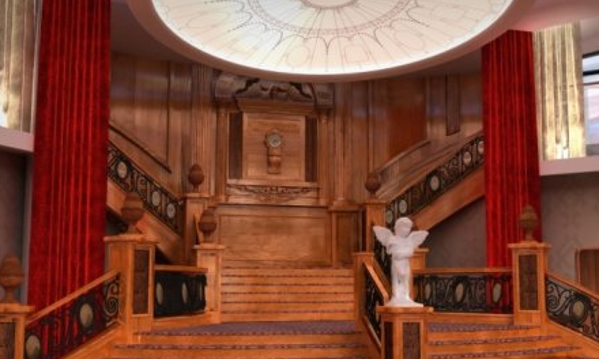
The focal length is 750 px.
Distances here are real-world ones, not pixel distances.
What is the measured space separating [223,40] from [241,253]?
12.0ft

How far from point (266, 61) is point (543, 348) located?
17.3 ft

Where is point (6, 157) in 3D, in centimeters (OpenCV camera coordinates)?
(-367, -28, 946)

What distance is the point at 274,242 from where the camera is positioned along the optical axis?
1198 cm

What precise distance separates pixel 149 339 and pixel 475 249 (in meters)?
6.26

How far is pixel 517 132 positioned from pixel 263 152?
4138 millimetres

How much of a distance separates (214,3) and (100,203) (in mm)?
2660

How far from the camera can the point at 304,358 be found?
6.71 meters

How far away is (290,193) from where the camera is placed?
1227cm

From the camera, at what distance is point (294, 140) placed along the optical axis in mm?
12568

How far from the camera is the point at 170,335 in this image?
704 centimetres

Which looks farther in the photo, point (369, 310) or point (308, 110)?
point (308, 110)

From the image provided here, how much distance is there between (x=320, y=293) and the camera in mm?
9832

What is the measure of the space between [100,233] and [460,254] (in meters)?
5.88

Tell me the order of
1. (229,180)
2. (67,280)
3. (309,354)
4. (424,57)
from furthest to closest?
(229,180), (424,57), (67,280), (309,354)

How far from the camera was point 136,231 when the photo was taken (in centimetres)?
733

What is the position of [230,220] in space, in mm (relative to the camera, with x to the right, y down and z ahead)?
(-1092, 662, 11886)

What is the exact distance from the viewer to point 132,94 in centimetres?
1213

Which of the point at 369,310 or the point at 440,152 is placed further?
the point at 440,152

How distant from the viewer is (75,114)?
8.85 metres

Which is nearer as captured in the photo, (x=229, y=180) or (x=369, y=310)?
(x=369, y=310)

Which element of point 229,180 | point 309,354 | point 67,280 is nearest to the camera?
point 309,354

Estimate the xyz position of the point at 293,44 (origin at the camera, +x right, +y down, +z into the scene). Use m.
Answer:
(-0.08, -1.76, 9.79)
